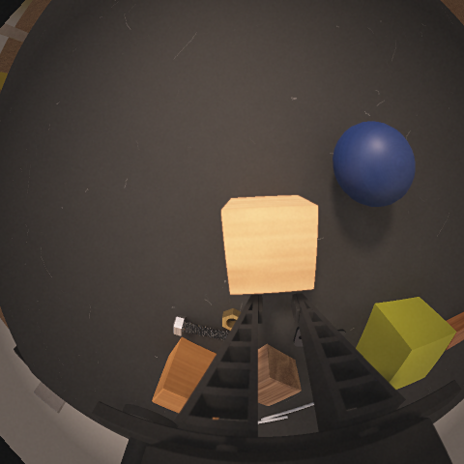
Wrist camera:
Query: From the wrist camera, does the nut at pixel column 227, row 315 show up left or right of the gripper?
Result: left
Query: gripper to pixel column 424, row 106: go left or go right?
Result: right
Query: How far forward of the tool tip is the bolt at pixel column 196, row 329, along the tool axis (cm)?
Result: 0.6
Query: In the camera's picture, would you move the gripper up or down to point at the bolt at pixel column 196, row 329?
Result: down
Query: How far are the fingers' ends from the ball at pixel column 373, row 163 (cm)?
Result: 8.1
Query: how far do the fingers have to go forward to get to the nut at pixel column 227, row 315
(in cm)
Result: 0.8
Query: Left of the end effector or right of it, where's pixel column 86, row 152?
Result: left
